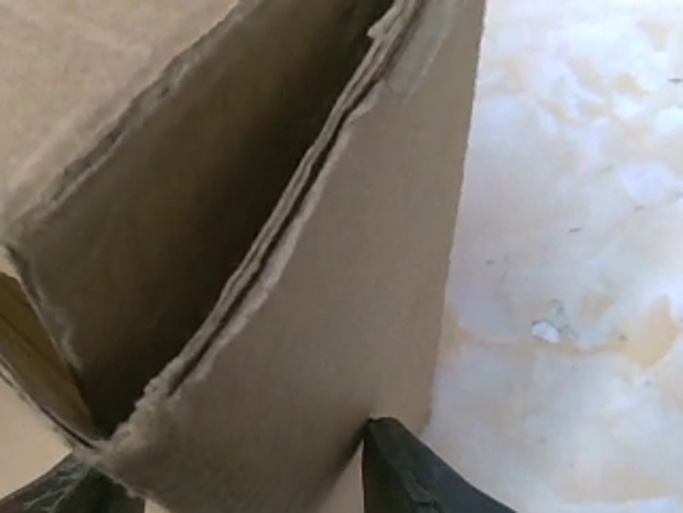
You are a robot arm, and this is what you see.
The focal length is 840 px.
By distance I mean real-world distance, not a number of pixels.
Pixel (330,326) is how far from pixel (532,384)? 14.0 centimeters
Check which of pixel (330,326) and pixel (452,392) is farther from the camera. pixel (452,392)
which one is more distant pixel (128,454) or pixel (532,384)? pixel (532,384)
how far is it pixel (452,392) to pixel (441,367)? 0.8 centimeters
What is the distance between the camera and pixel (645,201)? 24.5 centimeters
